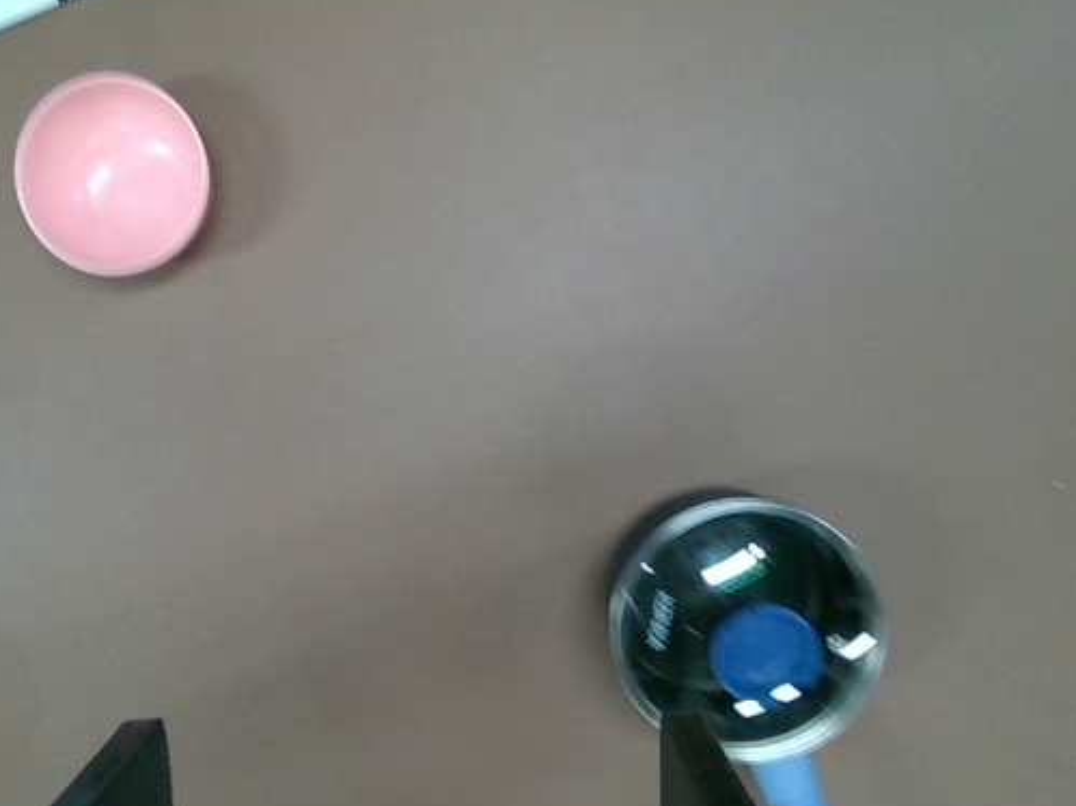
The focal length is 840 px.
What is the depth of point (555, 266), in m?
0.612
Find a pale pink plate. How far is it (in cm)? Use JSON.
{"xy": [113, 177], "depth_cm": 61.1}
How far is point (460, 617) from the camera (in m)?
0.637
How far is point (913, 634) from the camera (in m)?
0.616
